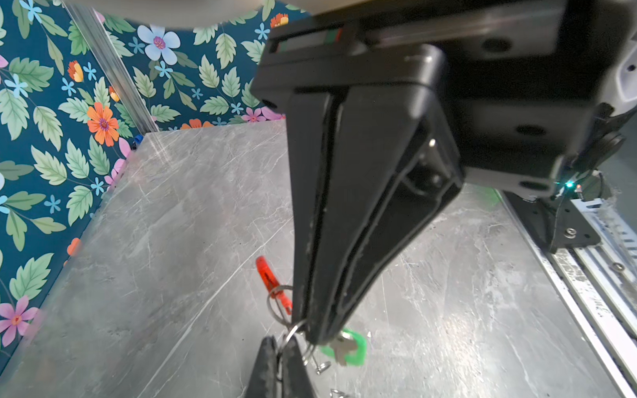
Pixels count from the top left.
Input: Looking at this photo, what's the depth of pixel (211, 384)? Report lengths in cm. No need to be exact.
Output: 30 cm
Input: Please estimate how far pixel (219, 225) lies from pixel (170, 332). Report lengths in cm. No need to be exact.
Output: 17 cm
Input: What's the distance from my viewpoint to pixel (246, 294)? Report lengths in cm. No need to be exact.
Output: 36 cm
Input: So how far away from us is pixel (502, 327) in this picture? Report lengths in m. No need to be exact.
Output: 0.34 m
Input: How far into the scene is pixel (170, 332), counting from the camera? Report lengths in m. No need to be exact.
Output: 0.33 m
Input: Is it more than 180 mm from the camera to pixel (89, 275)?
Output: yes
